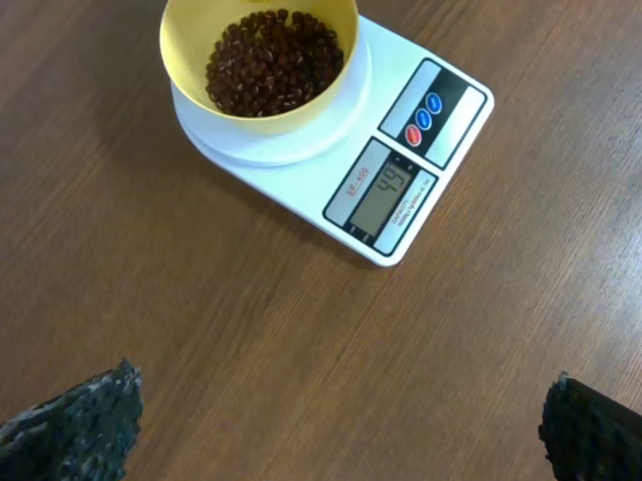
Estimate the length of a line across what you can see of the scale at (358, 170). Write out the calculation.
Real size ≈ 15.2 cm
Edges: (271, 198), (378, 26)
Size in the image = sqrt((378 - 271)^2 + (198 - 26)^2) = 203 px
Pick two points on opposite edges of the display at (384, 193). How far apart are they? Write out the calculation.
Real size ≈ 5.1 cm
Edges: (361, 230), (400, 168)
Size in the image = sqrt((400 - 361)^2 + (230 - 168)^2) = 73 px
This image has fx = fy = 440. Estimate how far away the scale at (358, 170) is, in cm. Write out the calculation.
Depth = focal length * real size / size in the image = 440 * 15.2 / 203 = 32.9 cm
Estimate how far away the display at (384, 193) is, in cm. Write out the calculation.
Depth = focal length * real size / size in the image = 440 * 5.1 / 73 = 30.7 cm
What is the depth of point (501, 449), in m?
0.284
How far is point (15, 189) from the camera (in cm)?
33.8
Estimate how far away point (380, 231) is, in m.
0.299
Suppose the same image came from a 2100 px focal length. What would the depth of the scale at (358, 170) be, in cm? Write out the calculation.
Depth = focal length * real size / size in the image = 2100 * 15.2 / 203 = 157.2 cm
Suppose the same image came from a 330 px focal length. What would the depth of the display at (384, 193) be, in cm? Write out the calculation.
Depth = focal length * real size / size in the image = 330 * 5.1 / 73 = 23.1 cm
